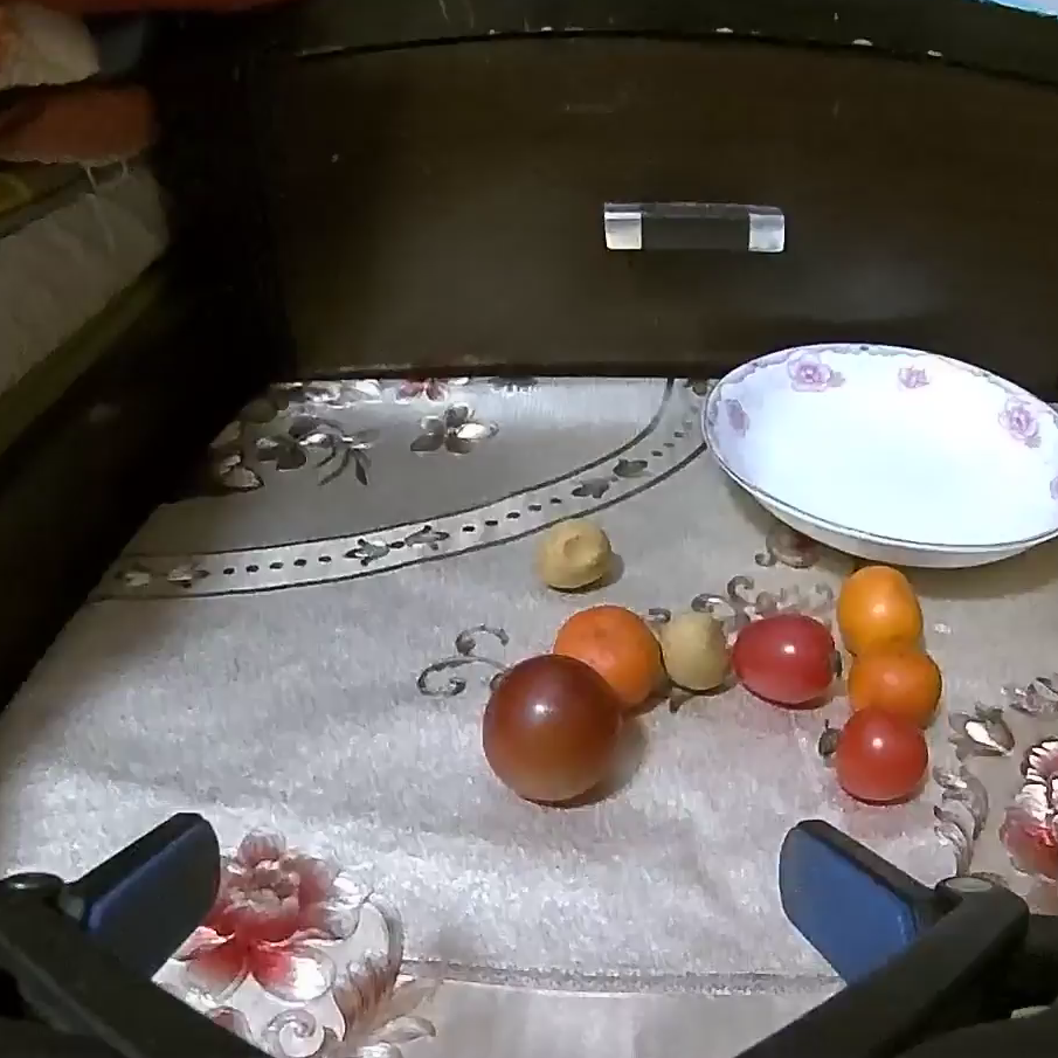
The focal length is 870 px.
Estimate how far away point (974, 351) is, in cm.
41.3
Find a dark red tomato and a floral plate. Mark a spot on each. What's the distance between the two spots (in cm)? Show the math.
Dark red tomato: pixel (783, 652), depth ~ 26.6 cm
Floral plate: pixel (887, 453), depth ~ 37.7 cm
Offset across the image ~ 13.0 cm
Depth offset = 37.7 - 26.6 = 11.1 cm
Total distance = sqrt(offset across the image**2 + depth offset**2) = sqrt(13.0**2 + 11.1**2) = 17.1 cm
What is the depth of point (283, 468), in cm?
41.6
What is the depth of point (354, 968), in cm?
21.2
